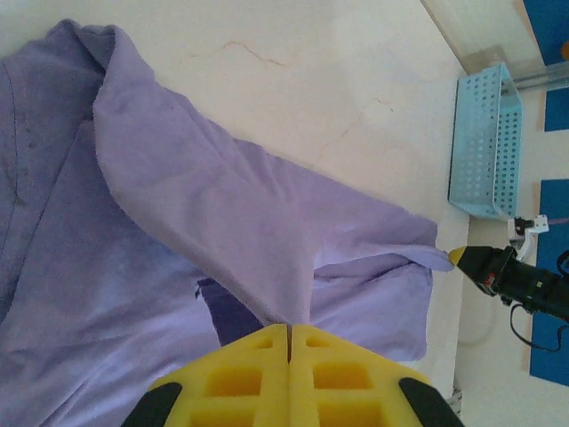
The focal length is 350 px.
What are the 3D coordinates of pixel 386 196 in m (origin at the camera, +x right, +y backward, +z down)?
(0.152, -0.523, -0.025)

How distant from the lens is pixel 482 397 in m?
0.763

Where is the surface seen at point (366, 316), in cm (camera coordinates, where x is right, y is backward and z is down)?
(11.4, -48.9, 14.5)

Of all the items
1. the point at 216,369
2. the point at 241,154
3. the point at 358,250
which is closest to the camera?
the point at 216,369

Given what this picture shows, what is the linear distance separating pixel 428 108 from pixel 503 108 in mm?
329

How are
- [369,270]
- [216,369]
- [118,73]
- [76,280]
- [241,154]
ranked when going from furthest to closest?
[369,270], [241,154], [76,280], [118,73], [216,369]

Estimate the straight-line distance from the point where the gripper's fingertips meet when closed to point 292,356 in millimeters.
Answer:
20

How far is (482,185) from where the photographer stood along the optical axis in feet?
2.148

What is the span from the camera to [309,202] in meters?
0.393

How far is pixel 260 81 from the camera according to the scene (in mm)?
344

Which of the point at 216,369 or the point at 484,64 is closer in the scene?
the point at 216,369

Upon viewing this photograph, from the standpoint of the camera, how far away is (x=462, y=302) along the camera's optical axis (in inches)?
32.34

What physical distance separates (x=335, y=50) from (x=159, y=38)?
0.235 m

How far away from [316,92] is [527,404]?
0.766 m

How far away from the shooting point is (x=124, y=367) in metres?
0.255

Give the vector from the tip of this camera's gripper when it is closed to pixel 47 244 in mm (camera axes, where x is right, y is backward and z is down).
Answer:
(-152, -126, -15)

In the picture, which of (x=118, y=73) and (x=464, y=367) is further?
(x=464, y=367)

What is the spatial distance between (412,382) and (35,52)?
0.873 feet

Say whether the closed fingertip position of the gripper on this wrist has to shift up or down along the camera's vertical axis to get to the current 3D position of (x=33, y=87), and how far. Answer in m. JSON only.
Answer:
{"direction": "up", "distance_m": 0.112}

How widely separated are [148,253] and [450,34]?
0.727 metres

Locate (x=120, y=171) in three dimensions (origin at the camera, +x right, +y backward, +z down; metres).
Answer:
(-0.082, -0.173, -0.021)

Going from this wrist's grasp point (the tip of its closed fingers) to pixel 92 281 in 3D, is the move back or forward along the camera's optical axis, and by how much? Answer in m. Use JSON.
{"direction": "forward", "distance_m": 0.145}

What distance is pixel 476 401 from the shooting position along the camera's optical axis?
0.769 metres

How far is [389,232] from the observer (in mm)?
507

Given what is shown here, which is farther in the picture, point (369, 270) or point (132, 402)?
point (369, 270)

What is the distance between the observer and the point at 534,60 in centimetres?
74.4

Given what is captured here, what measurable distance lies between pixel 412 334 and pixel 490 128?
41.4cm
